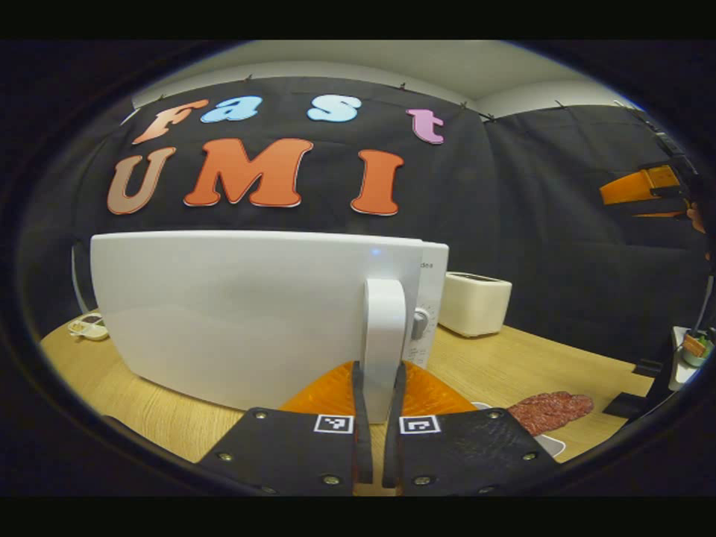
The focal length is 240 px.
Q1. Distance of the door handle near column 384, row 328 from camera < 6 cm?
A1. No

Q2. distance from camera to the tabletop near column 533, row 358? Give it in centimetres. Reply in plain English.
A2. In this image, the depth of the tabletop near column 533, row 358 is roughly 31.6 cm.

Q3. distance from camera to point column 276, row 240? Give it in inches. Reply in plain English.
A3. The range from the camera to point column 276, row 240 is 5.3 in.

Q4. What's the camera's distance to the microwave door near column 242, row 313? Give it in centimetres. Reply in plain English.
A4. The range from the camera to the microwave door near column 242, row 313 is 14.2 cm.

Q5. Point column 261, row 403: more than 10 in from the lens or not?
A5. No

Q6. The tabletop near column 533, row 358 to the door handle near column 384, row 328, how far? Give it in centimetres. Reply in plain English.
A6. The vector from the tabletop near column 533, row 358 to the door handle near column 384, row 328 has a length of 38.9 cm.

